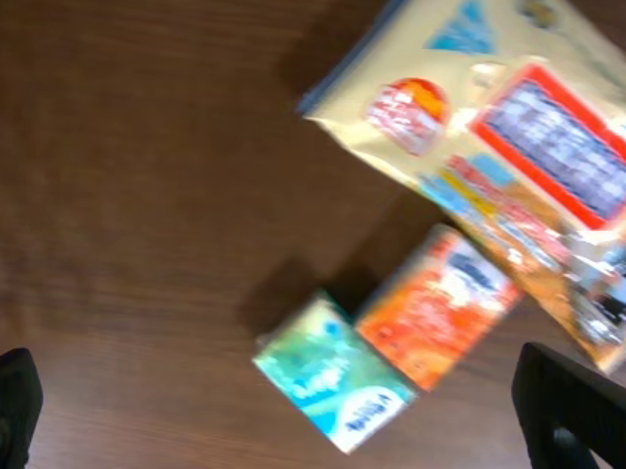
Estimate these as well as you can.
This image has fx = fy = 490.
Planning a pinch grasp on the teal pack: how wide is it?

5.1 centimetres

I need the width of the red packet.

7.2 centimetres

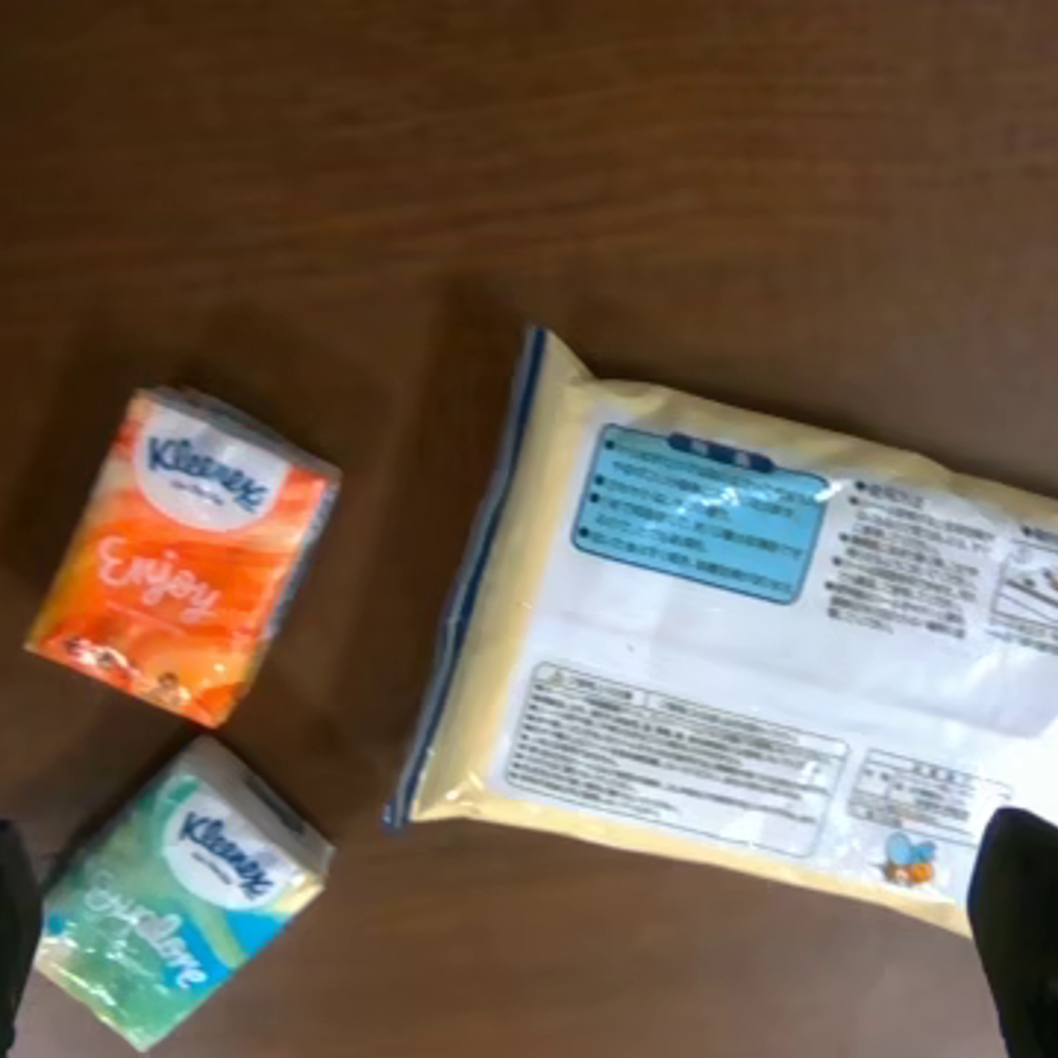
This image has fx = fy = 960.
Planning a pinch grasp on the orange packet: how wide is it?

5.3 centimetres

